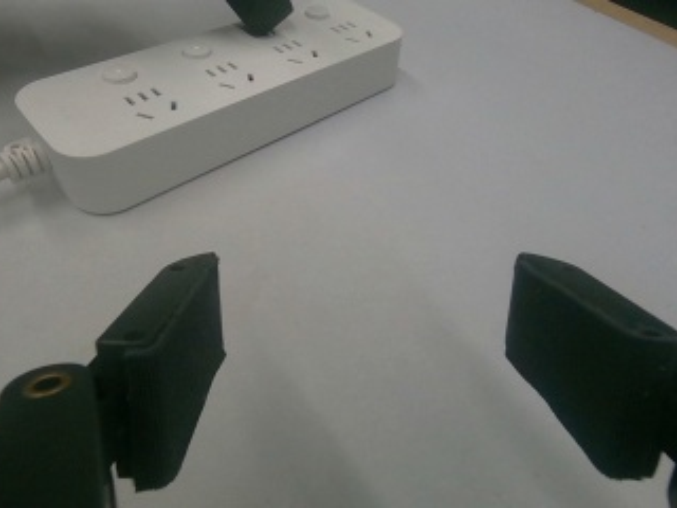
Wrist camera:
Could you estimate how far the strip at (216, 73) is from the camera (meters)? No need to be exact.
about 0.22 meters

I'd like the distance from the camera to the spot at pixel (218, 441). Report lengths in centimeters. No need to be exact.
about 14 centimeters

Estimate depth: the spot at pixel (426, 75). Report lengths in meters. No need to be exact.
about 0.30 meters

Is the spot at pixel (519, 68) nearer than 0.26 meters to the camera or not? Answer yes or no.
no

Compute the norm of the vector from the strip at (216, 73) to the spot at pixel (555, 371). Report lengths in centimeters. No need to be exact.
about 20 centimeters

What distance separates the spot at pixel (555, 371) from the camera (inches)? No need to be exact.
about 4 inches

